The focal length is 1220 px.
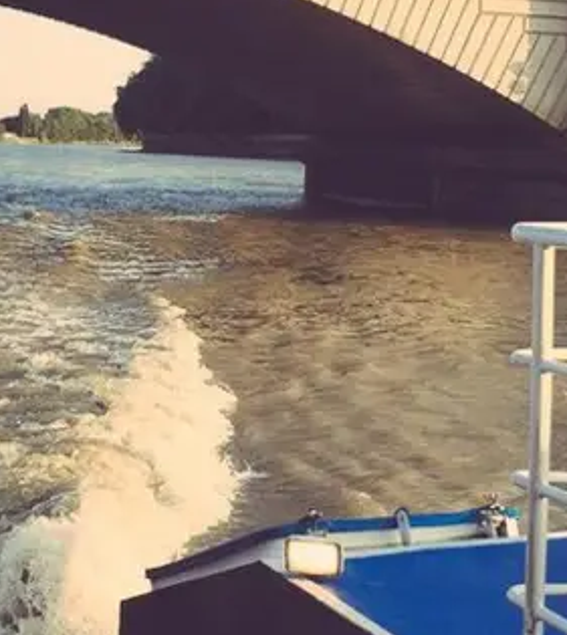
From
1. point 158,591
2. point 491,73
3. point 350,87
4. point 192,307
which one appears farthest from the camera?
point 350,87

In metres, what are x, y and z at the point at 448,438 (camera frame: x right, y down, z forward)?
(1.10, 0.80, 8.41)

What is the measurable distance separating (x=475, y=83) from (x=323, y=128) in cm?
1121

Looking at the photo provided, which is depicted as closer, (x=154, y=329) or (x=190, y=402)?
(x=190, y=402)

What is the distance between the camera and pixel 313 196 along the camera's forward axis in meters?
39.2

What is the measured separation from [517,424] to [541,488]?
633cm

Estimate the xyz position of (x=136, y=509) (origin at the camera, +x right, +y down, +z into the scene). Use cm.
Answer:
(-73, 94, 613)

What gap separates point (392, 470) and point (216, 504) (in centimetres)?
139

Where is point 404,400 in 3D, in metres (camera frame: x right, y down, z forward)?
(0.92, 0.62, 9.52)

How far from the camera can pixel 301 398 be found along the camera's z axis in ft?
31.0

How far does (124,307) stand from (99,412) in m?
5.39

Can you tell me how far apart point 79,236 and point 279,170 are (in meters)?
44.8

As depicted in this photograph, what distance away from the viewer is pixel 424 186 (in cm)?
3201

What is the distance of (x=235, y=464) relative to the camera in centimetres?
745

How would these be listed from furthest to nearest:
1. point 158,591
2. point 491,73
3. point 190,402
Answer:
1. point 491,73
2. point 190,402
3. point 158,591

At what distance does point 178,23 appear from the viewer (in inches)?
1232

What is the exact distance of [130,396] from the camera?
8557mm

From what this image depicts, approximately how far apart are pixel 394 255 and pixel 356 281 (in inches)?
154

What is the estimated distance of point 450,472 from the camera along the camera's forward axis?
7557mm

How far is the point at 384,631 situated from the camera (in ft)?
9.91

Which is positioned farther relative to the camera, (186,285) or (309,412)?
(186,285)

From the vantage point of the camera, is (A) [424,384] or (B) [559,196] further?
(B) [559,196]

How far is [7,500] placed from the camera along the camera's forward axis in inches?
240
